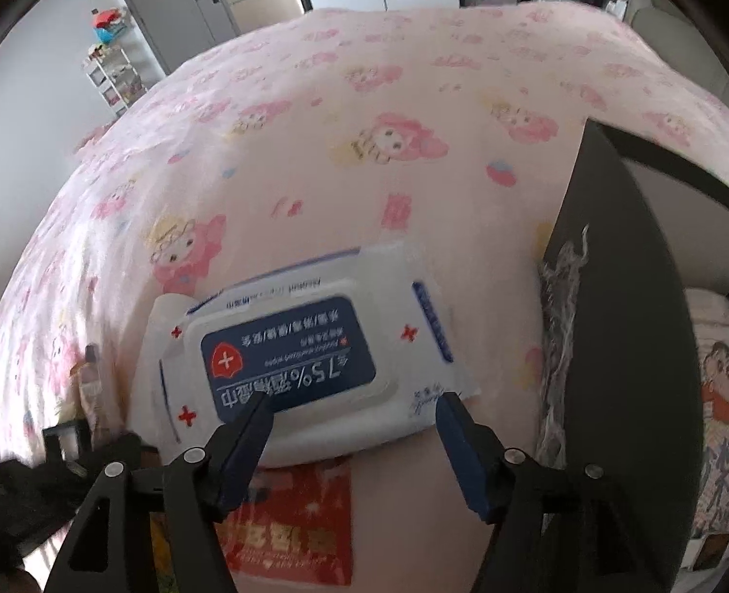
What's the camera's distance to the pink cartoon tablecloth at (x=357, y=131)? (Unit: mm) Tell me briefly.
I'd say 243 millimeters.
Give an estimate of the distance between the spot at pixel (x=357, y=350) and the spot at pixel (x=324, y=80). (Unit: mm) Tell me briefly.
Just about 375 millimeters.
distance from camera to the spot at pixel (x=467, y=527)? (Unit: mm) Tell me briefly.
Maybe 98 millimeters.
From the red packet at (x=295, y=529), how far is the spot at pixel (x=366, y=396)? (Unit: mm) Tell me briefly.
They're about 76 millimeters apart.
